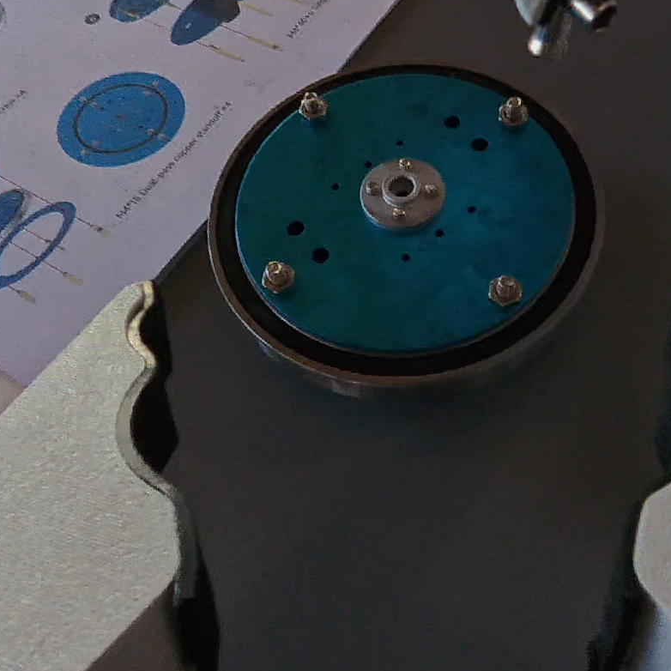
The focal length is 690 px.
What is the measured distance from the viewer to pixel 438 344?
14.5cm

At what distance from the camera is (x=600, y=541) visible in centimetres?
14.6

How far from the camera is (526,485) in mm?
154

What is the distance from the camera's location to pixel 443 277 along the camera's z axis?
0.153 meters

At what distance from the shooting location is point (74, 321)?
0.193 m

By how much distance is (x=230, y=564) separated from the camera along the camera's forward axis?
0.521 ft
